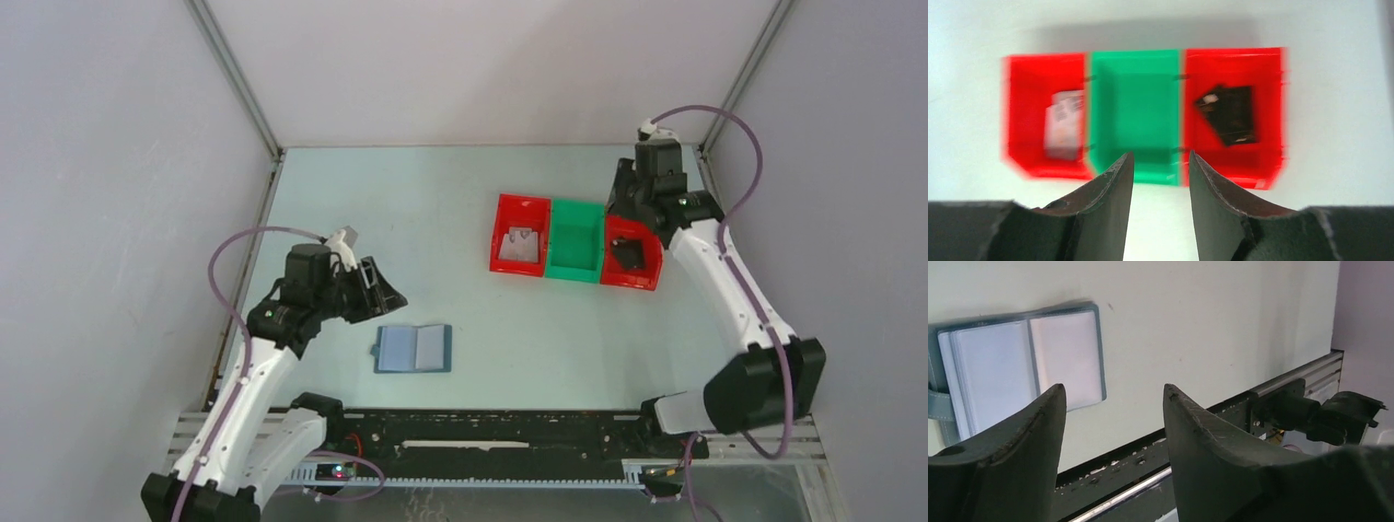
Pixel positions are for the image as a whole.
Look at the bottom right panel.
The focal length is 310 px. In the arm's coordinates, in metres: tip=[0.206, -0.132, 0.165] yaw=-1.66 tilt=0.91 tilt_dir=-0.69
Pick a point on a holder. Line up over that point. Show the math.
Holder: pixel (1062, 359)
Spot straight below the gripper: (1015, 351)
Offset right in the picture ≈ 0.045 m
Offset up in the picture ≈ -0.014 m
Picture right, in the arm's axes = (cos(yaw), sin(yaw)) = (cos(-1.66), sin(-1.66)) = (-0.089, -0.996)
Picture up, in the arm's axes = (-sin(yaw), cos(yaw)) = (0.996, -0.089)
Move = offset right × picture right + offset up × picture up = 0.045 × (-0.089, -0.996) + (-0.014) × (0.996, -0.089) = (-0.018, -0.044) m
Goal = tip + move = (0.206, -0.132) + (-0.018, -0.044) = (0.188, -0.176) m
Length of the move = √((-0.018)² + (-0.044)²) = 0.048 m
Lined up before moving (within 0.02 m)? 0.048 ≥ 0.02, so no
